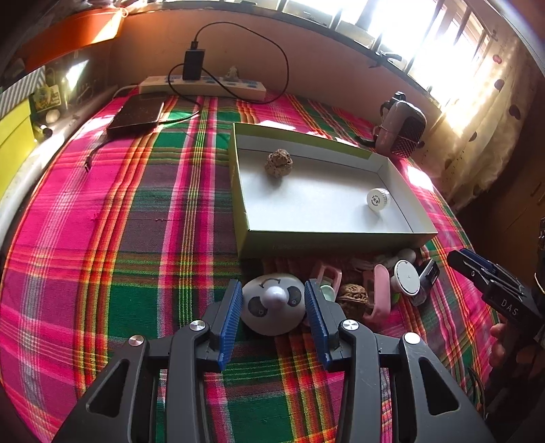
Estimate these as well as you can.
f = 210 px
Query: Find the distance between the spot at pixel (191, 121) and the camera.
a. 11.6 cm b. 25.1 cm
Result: b
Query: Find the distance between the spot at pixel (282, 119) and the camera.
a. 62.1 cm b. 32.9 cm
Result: b
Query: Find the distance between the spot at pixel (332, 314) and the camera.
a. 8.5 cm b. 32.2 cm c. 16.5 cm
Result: a
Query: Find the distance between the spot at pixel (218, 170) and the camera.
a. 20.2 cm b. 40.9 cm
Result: a
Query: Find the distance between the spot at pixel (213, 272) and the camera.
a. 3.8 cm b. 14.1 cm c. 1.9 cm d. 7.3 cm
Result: b
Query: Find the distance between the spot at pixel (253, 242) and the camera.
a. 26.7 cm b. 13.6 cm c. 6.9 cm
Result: b
